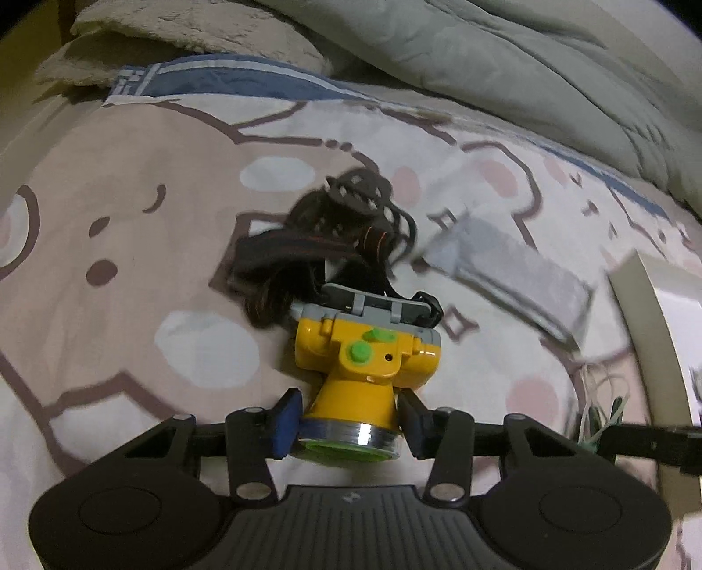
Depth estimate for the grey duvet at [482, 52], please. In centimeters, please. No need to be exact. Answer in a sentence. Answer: From the viewpoint of this photo, the grey duvet at [482, 52] is 37 cm away.
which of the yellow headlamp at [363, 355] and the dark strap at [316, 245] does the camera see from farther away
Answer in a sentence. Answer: Depth comparison of the yellow headlamp at [363, 355] and the dark strap at [316, 245]: the farther is the dark strap.
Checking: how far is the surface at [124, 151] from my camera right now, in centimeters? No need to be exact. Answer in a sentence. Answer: Seen from the camera, the surface at [124, 151] lies at a depth of 23 cm.
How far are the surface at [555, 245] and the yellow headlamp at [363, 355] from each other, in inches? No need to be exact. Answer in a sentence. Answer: The segment joining the surface at [555, 245] and the yellow headlamp at [363, 355] has a length of 10 in.
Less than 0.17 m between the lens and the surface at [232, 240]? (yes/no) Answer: No
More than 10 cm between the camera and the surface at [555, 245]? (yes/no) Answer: Yes
